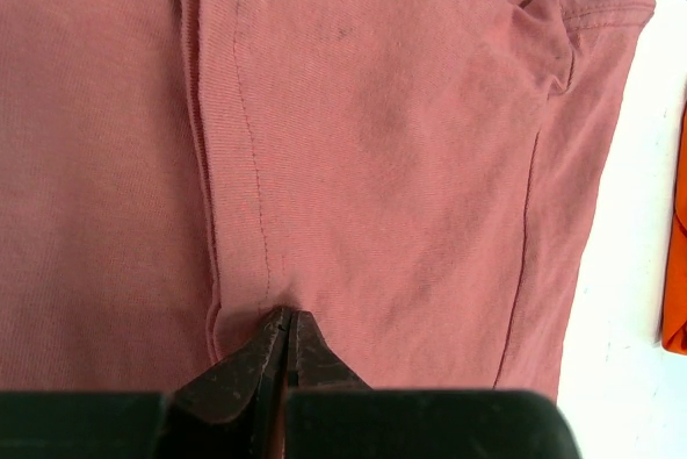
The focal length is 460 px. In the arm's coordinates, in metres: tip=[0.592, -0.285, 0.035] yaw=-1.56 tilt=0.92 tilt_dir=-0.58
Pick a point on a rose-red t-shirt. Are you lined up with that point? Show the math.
Rose-red t-shirt: at (409, 160)
Spot straight below the gripper: (290, 320)
Offset right in the image: about 0.050 m
Offset up in the image: about 0.052 m
Image right, in the arm's axes = (cos(yaw), sin(yaw)) = (cos(-1.56), sin(-1.56)) = (0.011, -1.000)
Image up, in the arm's axes = (-sin(yaw), cos(yaw)) = (1.000, 0.011)
Move = offset right * image right + offset up * image up = 0.050 * (0.011, -1.000) + 0.052 * (1.000, 0.011) = (0.053, -0.049) m
New position = tip + move = (0.592, -0.285) + (0.053, -0.049) = (0.645, -0.334) m
Distance to move = sqrt(0.053^2 + (-0.049)^2) = 0.072 m
Lined up (within 0.02 m)? 0.072 >= 0.02, so no
